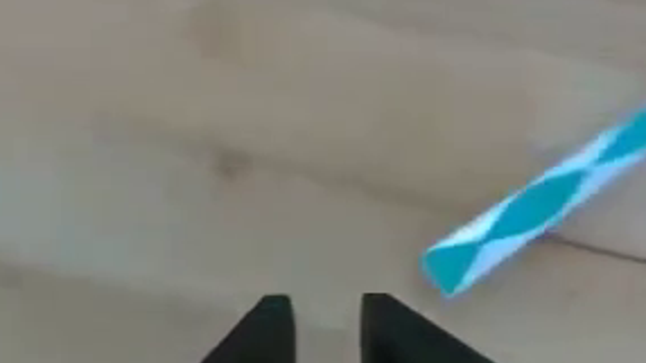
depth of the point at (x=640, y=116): 8in
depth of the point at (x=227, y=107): 9in
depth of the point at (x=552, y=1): 8in
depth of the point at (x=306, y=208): 9in
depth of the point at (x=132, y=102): 9in
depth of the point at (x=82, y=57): 9in
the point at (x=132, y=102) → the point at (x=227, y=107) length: 1in
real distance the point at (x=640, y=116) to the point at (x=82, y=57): 6in
